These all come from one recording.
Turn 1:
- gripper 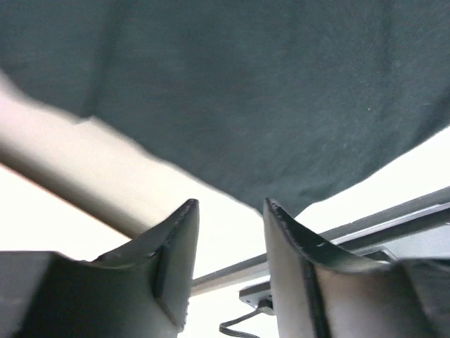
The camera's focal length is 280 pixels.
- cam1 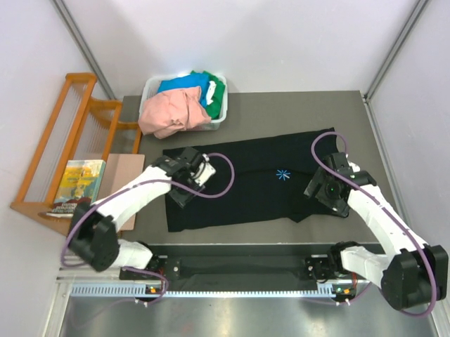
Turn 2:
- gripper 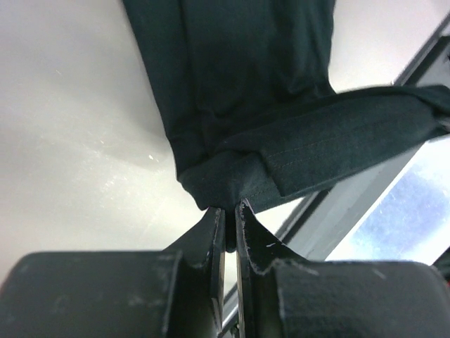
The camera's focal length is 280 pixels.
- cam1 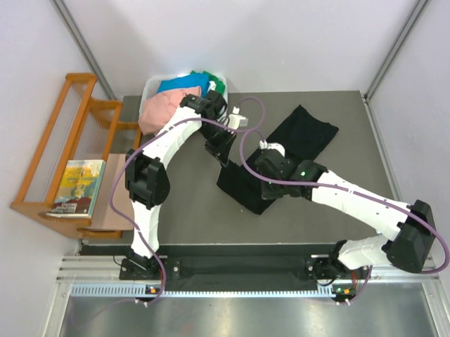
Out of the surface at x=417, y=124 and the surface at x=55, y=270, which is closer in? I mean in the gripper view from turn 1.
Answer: the surface at x=55, y=270
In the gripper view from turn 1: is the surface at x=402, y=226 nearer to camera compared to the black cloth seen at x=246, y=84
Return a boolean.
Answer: false
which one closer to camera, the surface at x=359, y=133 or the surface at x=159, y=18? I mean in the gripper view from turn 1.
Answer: the surface at x=159, y=18
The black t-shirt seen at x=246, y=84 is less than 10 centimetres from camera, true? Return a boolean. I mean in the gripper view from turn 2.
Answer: false
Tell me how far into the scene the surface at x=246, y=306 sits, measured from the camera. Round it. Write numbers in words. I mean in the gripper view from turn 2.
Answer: six centimetres
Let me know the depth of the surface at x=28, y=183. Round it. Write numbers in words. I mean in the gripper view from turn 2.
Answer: twenty-three centimetres
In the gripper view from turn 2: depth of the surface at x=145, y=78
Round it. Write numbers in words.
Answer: twenty-three centimetres
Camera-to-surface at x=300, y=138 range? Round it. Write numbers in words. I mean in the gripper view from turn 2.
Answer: fifteen centimetres
